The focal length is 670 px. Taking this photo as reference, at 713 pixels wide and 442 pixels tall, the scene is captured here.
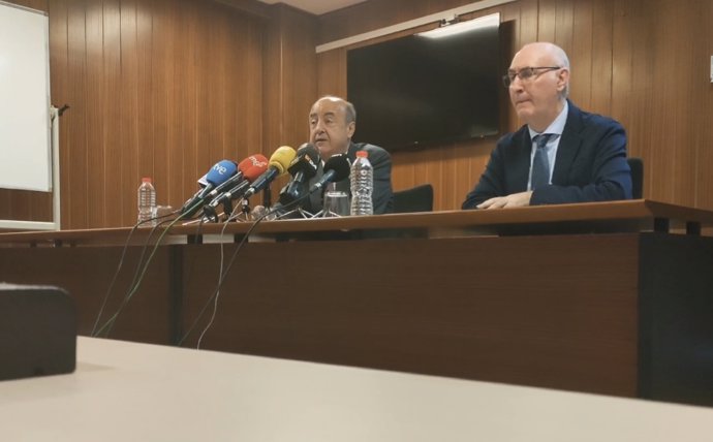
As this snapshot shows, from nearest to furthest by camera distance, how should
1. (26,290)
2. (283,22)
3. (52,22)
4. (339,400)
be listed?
(339,400), (26,290), (52,22), (283,22)

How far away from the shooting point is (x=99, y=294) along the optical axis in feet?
6.42

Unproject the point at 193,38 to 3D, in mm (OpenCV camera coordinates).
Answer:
(-1105, -1238, 4559)

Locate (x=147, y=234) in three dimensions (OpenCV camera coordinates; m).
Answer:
(-0.56, 0.04, 1.79)

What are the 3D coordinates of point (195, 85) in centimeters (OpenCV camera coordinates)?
(-109, -92, 456)

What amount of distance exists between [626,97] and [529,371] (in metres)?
2.86

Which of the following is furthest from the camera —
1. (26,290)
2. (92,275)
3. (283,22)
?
(283,22)

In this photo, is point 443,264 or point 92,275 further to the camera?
point 92,275

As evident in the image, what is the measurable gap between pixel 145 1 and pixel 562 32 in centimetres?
259

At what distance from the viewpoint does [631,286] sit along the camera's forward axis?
3.60ft

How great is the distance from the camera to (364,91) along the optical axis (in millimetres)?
4680

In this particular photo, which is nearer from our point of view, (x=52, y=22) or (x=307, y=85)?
(x=52, y=22)

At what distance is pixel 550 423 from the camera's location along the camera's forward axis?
267mm

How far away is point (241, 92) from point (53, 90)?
1.35 m

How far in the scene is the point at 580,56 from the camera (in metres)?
3.81

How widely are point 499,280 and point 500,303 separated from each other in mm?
43

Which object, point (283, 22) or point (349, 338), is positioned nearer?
point (349, 338)

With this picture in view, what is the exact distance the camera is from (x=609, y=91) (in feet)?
12.2

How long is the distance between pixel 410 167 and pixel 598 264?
343 centimetres

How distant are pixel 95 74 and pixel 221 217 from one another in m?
2.46

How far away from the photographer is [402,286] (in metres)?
1.40

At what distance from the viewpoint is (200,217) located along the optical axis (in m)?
1.78

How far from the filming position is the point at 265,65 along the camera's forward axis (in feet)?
16.3
